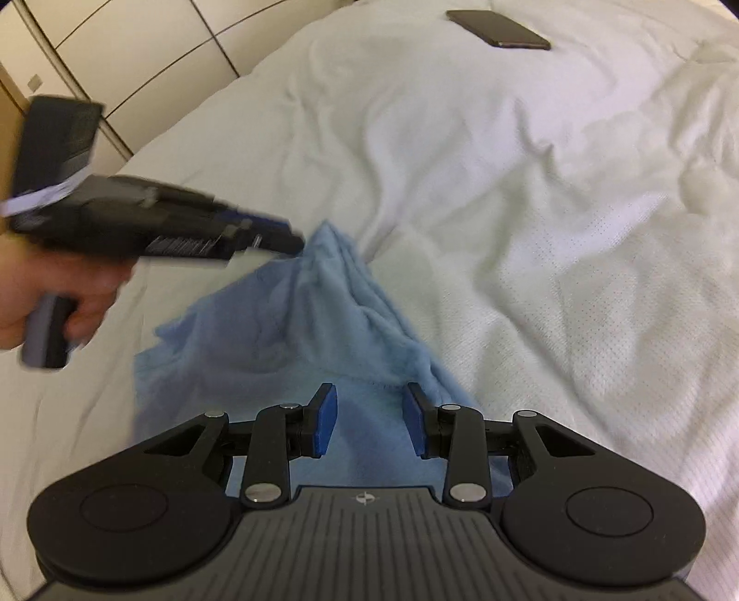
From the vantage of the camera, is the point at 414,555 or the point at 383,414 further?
the point at 383,414

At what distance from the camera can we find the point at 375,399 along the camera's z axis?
6.13 inches

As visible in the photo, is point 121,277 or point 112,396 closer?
point 121,277

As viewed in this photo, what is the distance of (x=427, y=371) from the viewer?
0.162 meters

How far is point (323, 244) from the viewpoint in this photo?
23.5cm

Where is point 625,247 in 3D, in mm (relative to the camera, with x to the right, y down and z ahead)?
(149, -37, 152)

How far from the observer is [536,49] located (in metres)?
0.236

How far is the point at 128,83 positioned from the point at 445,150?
1871mm

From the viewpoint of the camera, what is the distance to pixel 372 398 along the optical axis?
15.6cm

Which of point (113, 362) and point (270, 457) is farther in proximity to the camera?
point (113, 362)

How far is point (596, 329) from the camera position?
0.463ft

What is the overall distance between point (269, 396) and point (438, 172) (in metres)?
0.201

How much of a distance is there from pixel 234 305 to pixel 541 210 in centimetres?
22.2

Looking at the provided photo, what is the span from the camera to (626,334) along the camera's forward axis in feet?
0.433

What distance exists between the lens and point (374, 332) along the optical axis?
0.177 m

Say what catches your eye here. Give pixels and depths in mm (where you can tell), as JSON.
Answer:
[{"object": "dark phone", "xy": [499, 29]}, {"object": "cloth", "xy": [276, 333], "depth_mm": 214}, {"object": "bed cover", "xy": [530, 184], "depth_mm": 208}]

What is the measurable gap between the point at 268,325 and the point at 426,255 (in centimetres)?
11.4

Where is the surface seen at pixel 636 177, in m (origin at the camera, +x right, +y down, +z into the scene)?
(0.185, -0.091, 0.165)
